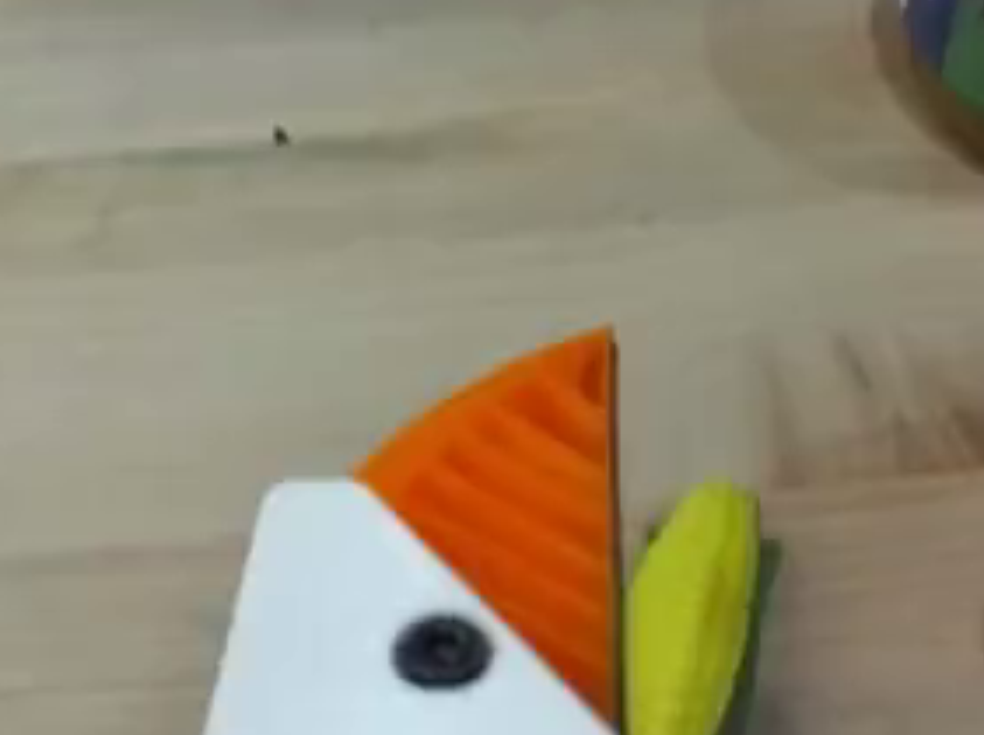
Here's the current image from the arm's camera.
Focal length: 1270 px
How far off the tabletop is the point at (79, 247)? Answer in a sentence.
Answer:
The point at (79, 247) is 0.0 centimetres above the tabletop.
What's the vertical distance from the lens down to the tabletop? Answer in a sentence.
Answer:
The camera is 31.6 centimetres above the tabletop.
